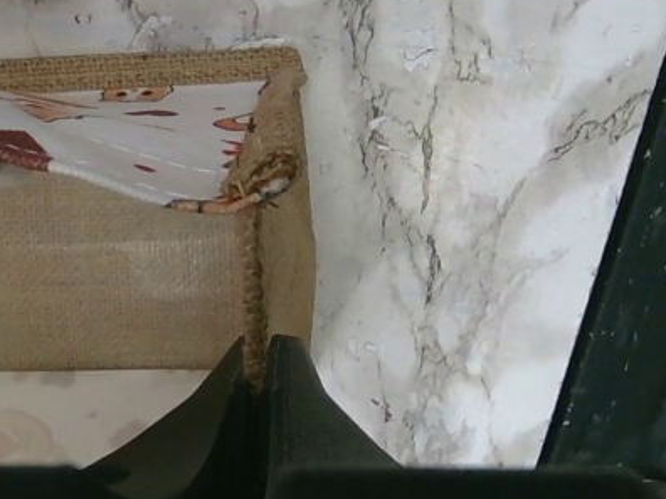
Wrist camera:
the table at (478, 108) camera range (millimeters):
246
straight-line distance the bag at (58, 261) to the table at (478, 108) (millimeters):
167
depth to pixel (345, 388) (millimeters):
288
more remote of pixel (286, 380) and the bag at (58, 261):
bag at (58, 261)
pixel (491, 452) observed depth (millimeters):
304
